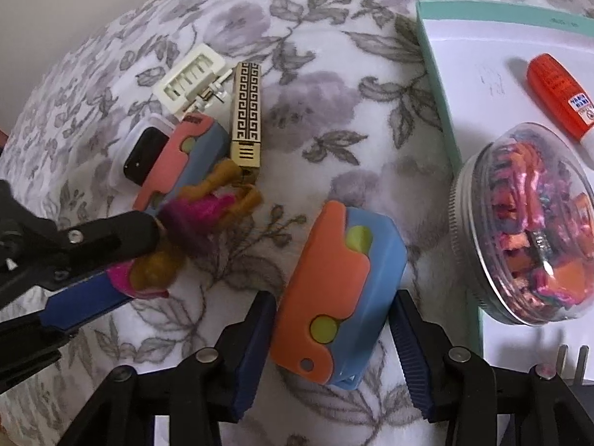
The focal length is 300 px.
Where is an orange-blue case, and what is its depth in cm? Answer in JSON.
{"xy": [338, 300], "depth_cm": 10.9}
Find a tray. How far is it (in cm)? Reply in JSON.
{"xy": [436, 70], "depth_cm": 12.3}
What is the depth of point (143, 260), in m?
0.105
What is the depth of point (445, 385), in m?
0.070
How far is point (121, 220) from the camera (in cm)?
9.8
